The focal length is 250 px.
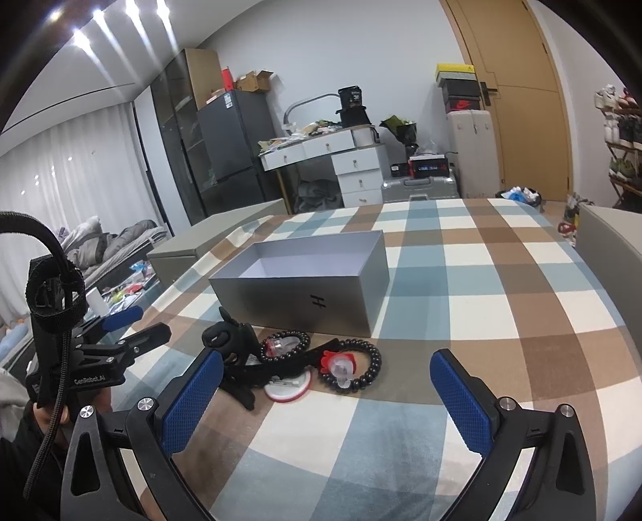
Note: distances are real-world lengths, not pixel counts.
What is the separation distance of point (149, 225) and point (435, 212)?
7.145 feet

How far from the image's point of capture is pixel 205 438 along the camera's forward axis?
151 millimetres

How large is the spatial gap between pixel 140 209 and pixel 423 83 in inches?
138.69

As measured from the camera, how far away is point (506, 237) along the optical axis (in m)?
0.306

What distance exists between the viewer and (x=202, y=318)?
1.043 ft

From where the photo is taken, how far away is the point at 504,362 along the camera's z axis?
0.147 meters

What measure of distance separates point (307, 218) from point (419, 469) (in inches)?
23.75

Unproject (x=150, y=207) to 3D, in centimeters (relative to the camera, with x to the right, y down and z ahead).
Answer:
(-244.2, -98.4, 266.3)

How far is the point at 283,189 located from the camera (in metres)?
2.097

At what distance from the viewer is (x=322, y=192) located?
207.6 cm

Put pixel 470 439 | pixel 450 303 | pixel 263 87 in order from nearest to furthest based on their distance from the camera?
pixel 470 439 → pixel 450 303 → pixel 263 87

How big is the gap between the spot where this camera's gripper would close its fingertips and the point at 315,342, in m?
0.103

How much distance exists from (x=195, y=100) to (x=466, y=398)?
289.5 cm

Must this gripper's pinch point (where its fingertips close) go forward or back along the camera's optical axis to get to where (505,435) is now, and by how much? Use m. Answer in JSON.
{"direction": "back", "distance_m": 0.082}

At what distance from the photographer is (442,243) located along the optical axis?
33.8 centimetres

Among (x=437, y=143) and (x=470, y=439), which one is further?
(x=437, y=143)

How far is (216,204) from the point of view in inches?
93.92

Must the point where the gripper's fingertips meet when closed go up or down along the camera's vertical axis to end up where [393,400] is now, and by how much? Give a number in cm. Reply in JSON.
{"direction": "down", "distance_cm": 4.9}

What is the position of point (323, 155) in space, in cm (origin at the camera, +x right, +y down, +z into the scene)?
(-3.7, -91.8, 168.4)

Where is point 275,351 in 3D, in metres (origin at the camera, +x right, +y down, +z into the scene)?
(-0.045, 0.062, 0.204)

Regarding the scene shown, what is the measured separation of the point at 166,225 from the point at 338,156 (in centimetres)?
256.6

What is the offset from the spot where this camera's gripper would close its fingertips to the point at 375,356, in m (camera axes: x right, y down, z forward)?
(0.036, 0.025, 0.058)

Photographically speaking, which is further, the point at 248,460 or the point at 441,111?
the point at 441,111

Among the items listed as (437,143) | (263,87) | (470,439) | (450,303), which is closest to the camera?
(470,439)

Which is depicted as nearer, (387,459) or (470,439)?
(470,439)

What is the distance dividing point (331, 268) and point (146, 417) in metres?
0.270

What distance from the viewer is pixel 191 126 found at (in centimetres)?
195.2
